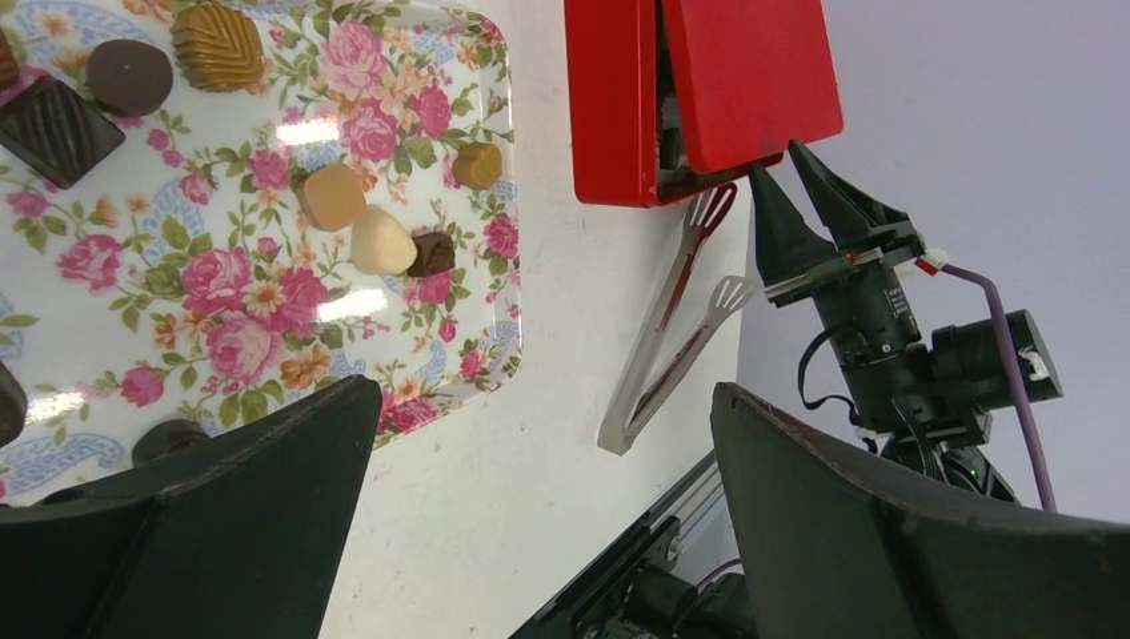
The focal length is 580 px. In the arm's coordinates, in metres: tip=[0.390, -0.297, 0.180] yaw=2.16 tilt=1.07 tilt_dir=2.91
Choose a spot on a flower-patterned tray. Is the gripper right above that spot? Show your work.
Flower-patterned tray: pixel (189, 309)
Spot straight below the gripper: (248, 309)
Error right in the picture ≈ -0.022 m
Error up in the picture ≈ 0.003 m
Picture right, in the arm's axes = (cos(yaw), sin(yaw)) = (cos(2.16), sin(2.16)) = (-0.556, 0.831)
Picture up, in the arm's axes = (-sin(yaw), cos(yaw)) = (-0.831, -0.556)
Move = error right × picture right + error up × picture up = -0.022 × (-0.556, 0.831) + 0.003 × (-0.831, -0.556) = (0.010, -0.020) m
New position = tip + move = (0.390, -0.297) + (0.010, -0.020) = (0.400, -0.317) m
Distance to move = √(0.010² + (-0.020)²) = 0.022 m
Lined up (within 0.02 m)? 0.022 ≥ 0.02, so no
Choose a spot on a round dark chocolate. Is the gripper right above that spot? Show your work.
Round dark chocolate: pixel (131, 67)
Spot straight below the gripper: (248, 309)
Error right in the picture ≈ -0.034 m
Error up in the picture ≈ 0.089 m
Picture right, in the arm's axes = (cos(yaw), sin(yaw)) = (cos(2.16), sin(2.16)) = (-0.556, 0.831)
Picture up, in the arm's axes = (-sin(yaw), cos(yaw)) = (-0.831, -0.556)
Move = error right × picture right + error up × picture up = -0.034 × (-0.556, 0.831) + 0.089 × (-0.831, -0.556) = (-0.055, -0.078) m
New position = tip + move = (0.390, -0.297) + (-0.055, -0.078) = (0.335, -0.375) m
Distance to move = √((-0.055)² + (-0.078)²) = 0.095 m
Lined up (within 0.02 m)? 0.095 ≥ 0.02, so no
